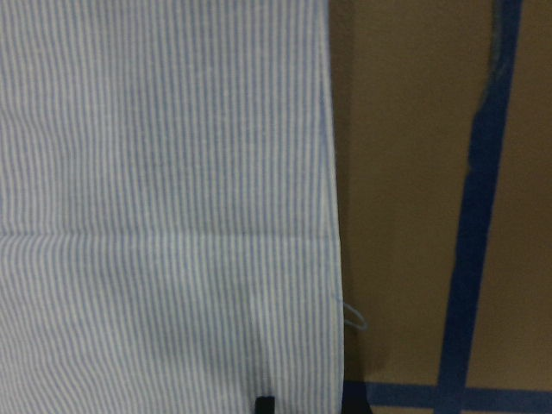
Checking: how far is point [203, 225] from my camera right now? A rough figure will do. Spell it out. thirteen centimetres
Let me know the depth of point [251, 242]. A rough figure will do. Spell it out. thirteen centimetres
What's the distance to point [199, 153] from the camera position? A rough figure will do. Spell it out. thirteen centimetres
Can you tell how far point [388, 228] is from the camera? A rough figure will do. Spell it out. thirteen centimetres
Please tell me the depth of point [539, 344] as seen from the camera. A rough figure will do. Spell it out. fourteen centimetres
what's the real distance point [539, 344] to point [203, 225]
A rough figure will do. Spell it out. twelve centimetres
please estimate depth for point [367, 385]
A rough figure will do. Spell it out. fifteen centimetres
